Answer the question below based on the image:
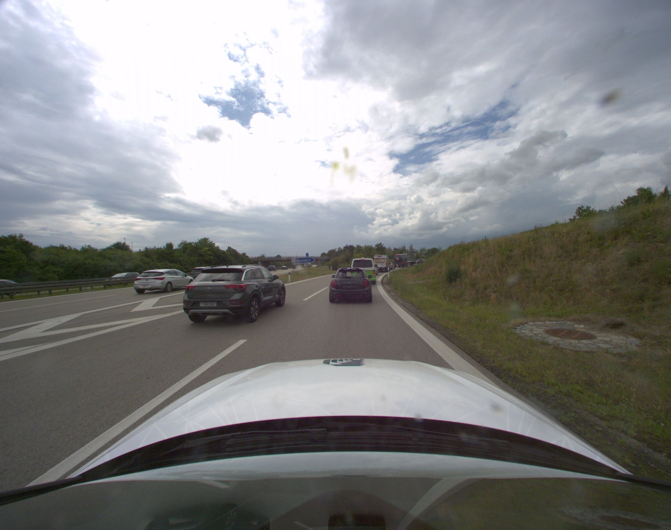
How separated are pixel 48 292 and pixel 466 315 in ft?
90.8

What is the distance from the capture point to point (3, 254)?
1227 inches

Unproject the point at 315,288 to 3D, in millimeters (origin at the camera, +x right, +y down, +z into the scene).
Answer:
(-1579, 1595, 16394)

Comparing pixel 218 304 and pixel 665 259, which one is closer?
pixel 218 304

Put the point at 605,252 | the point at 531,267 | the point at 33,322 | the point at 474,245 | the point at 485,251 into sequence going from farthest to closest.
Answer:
the point at 474,245 > the point at 485,251 > the point at 531,267 > the point at 605,252 > the point at 33,322

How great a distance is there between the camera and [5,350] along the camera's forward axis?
4.68 meters

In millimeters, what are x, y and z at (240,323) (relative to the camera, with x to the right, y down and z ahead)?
(-2396, 1415, 6009)

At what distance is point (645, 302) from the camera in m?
5.53

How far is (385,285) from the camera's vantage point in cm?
1835

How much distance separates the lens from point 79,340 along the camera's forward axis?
212 inches

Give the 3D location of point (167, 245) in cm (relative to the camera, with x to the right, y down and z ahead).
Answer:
(-4647, -482, 6766)

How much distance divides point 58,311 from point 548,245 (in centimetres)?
1994

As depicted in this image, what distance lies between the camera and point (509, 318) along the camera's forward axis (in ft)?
21.8

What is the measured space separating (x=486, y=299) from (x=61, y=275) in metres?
51.4

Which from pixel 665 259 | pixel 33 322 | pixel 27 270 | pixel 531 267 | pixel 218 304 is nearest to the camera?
pixel 218 304

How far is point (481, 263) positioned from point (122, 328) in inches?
661

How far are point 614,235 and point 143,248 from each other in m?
77.4

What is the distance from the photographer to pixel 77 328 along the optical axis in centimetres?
645

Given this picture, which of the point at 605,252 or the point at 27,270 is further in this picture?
the point at 27,270

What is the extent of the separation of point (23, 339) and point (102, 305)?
5766mm

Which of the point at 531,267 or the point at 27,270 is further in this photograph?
the point at 27,270

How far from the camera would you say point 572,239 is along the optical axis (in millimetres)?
10371

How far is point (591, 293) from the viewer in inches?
274
